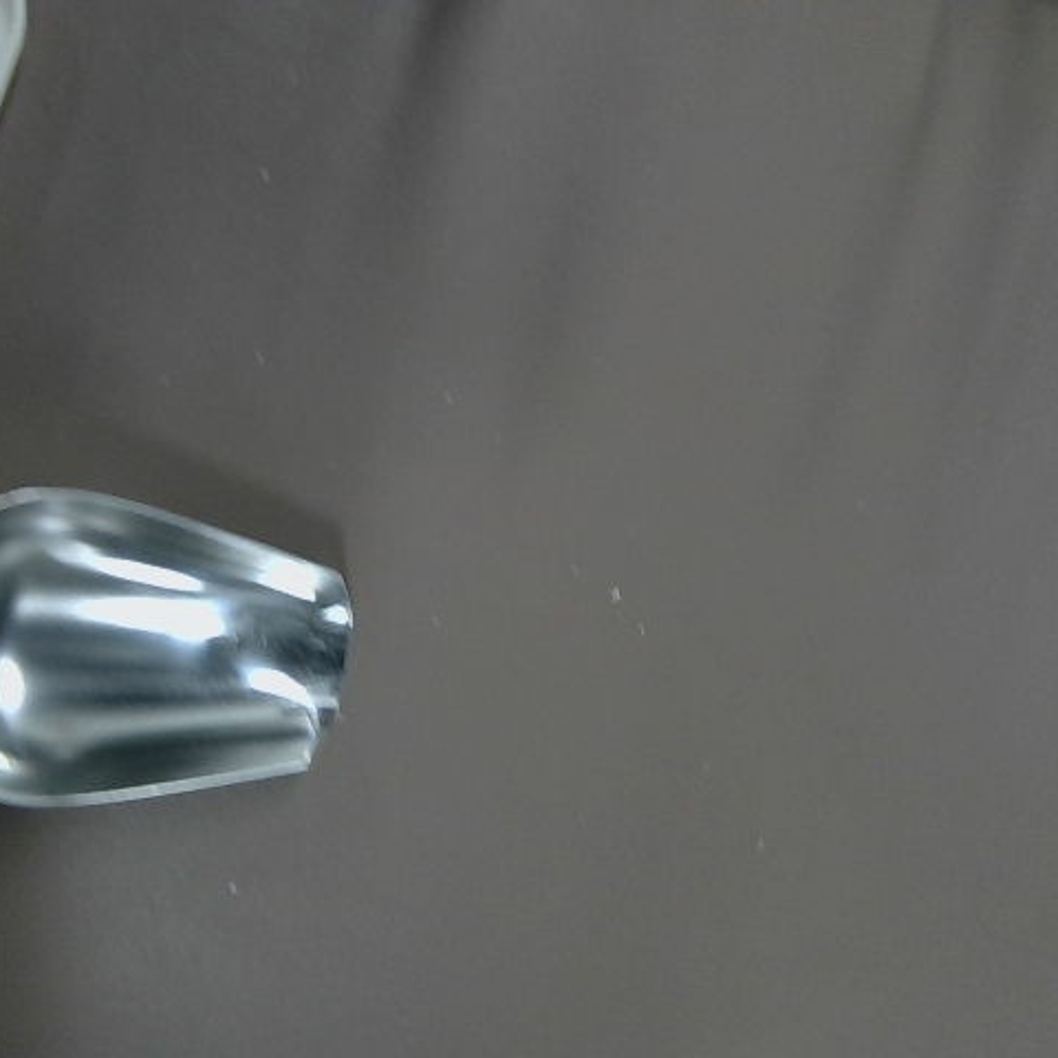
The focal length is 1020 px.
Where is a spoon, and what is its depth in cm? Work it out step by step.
Location: (87, 649)
Edges: (29, 490), (29, 805)
Apparent size = 805 - 490 = 315 px
Physical size ≈ 9.9 cm
Depth = focal length × physical size / apparent size = 1020 × 9.9 / 315 = 32.1 cm
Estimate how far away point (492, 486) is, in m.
0.378
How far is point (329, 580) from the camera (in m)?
0.360
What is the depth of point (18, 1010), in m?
0.351
